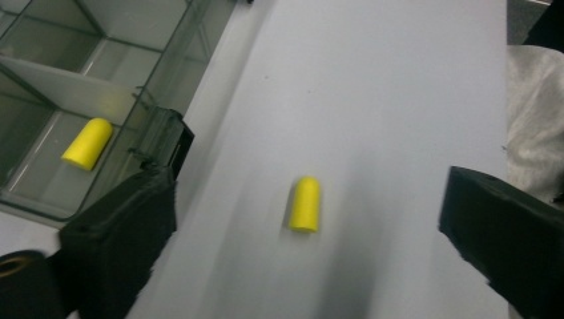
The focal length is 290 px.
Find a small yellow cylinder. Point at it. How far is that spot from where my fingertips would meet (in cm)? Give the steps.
Where the fingertips would meet: at (306, 178), depth ≈ 11.4 cm
Small yellow cylinder: at (81, 156), depth ≈ 12.7 cm
Ahead = object depth − fingertip depth = 12.7 − 11.4 = 1.3 cm
Right of the fingertips ≈ -9.9 cm
Down from the fingertips ≈ -0.9 cm
Distance = √(ahead² + right² + down²) = √(1.3² + (-9.9)² + (-0.9)²) = 10.0 cm
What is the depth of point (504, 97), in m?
0.162
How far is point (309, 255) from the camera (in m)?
0.131
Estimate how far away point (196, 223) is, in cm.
13.4
